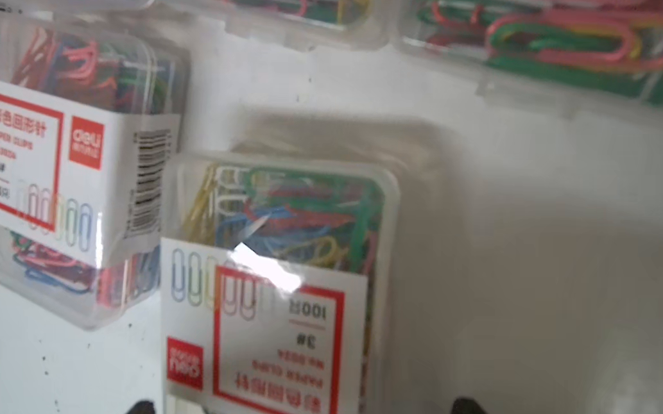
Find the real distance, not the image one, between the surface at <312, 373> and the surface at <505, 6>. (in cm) Estimated: 7.3 cm.
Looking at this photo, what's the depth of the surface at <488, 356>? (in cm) I'd say 9.9 cm.
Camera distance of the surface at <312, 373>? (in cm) Looks like 9.0 cm.
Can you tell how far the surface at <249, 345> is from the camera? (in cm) 9.2 cm from the camera.
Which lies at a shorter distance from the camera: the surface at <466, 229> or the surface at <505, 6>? The surface at <505, 6>, it seems.
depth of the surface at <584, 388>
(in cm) Maybe 9.5 cm.
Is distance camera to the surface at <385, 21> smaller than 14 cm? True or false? True.
